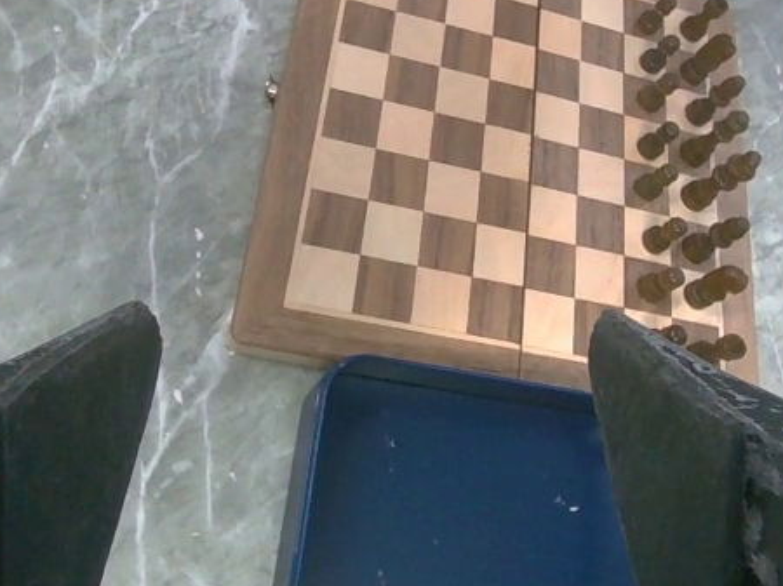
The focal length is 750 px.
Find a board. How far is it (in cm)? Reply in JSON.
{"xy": [448, 251], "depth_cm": 39.3}
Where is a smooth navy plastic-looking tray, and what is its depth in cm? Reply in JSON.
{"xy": [451, 536], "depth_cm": 36.6}
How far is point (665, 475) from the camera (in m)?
0.106
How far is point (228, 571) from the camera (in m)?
0.337
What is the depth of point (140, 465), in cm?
34.3
